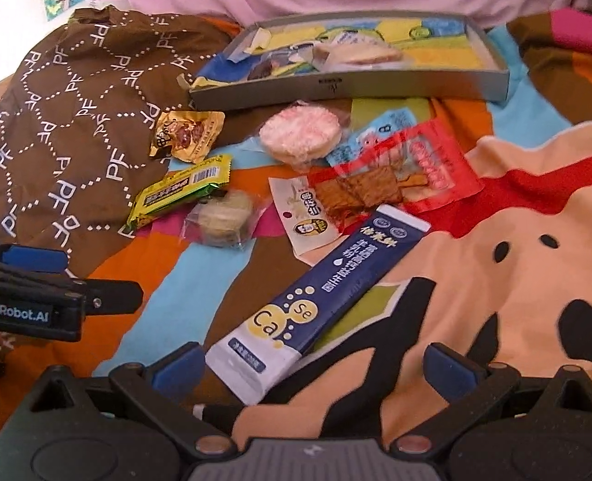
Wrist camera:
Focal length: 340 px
* **closest to lens, the surface at (x=386, y=255) or the surface at (x=389, y=136):** the surface at (x=386, y=255)
* **the blue stick packet at (x=317, y=298) depth estimate:** 20.1 cm
* **distance between the blue stick packet at (x=317, y=298) and the surface at (x=389, y=136):** 16.6 cm
